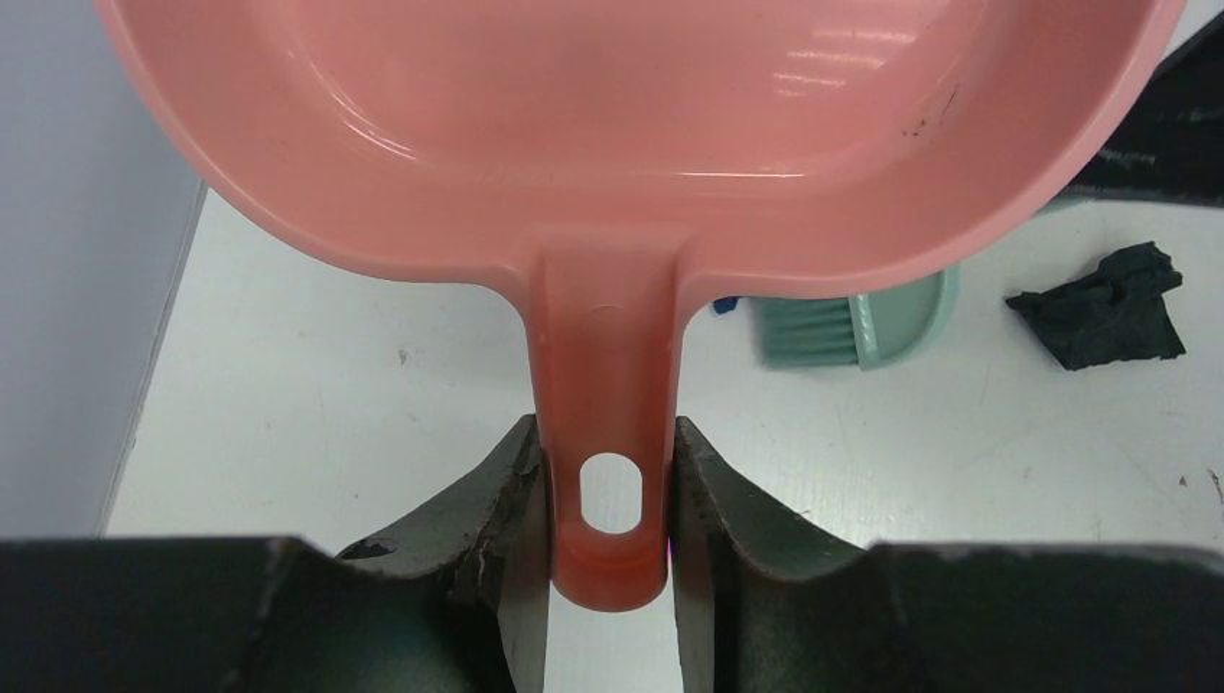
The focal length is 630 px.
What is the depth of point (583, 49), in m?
0.119
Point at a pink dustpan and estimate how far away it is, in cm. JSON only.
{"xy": [627, 159], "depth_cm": 12.6}
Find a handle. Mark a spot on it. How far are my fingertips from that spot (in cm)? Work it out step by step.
Where the fingertips would meet: at (621, 445), depth ≈ 14.9 cm
Handle: at (601, 314), depth ≈ 11.5 cm
Ahead = object depth − fingertip depth = 11.5 − 14.9 = -3.4 cm
Right of the fingertips ≈ -0.3 cm
Down from the fingertips ≈ -2.8 cm
Straight-line distance = √(ahead² + right² + down²) = √((-3.4)² + (-0.3)² + (-2.8)²) = 4.4 cm
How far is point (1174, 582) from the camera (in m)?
0.034
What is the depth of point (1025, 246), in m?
0.367
